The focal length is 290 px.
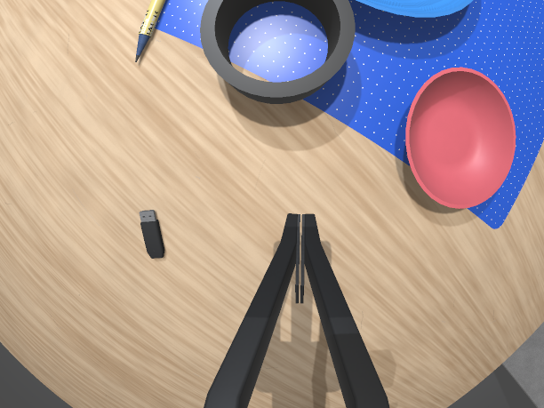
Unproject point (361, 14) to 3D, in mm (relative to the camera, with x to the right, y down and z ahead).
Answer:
(67, -150, 185)

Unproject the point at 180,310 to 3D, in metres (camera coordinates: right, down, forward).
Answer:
(-0.091, 0.103, 0.257)

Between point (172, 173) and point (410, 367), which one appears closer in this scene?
point (172, 173)

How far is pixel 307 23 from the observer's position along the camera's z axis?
189 millimetres

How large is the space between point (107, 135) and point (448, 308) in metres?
0.372

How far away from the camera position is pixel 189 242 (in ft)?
0.780

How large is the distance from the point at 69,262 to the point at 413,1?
0.400m

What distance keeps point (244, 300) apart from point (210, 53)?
0.663 feet

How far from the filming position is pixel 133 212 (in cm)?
23.2

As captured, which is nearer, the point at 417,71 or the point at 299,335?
the point at 417,71

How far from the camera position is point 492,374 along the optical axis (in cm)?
120.0

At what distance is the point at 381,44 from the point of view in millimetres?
191

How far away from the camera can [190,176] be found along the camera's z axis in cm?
22.3

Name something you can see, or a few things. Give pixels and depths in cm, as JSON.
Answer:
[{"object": "bowl", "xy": [460, 138], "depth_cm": 20.3}, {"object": "plug", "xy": [152, 234], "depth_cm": 22.9}]

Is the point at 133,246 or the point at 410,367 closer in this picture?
the point at 133,246

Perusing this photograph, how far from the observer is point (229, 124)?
0.212 metres

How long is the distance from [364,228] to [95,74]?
269mm

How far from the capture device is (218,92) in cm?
20.6
